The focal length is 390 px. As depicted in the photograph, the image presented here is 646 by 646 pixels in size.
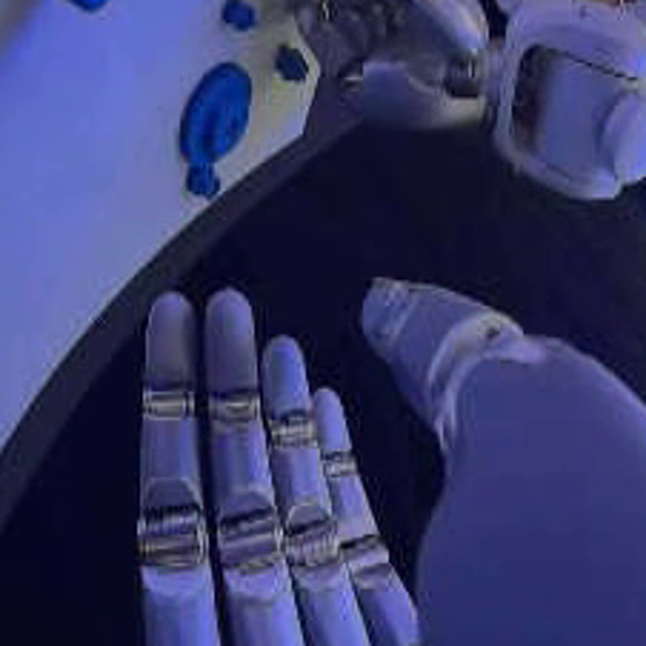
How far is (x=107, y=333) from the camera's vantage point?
11.50 inches

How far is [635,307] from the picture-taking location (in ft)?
4.764

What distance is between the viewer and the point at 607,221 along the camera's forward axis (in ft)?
5.711

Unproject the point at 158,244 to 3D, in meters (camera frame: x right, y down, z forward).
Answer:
(-0.129, -0.052, 0.300)

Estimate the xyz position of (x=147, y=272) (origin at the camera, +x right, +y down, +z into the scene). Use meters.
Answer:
(-0.143, -0.037, 0.309)

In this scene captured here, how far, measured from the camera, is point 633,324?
4.495ft

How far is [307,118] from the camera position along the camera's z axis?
1.389 ft

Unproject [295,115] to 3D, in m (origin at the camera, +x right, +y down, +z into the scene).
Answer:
(-0.034, -0.169, 0.390)

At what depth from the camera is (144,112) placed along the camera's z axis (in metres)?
0.212

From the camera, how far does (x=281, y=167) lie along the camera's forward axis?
0.446 m

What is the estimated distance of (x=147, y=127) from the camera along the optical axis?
22.2 centimetres

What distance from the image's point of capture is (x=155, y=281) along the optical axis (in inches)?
12.96
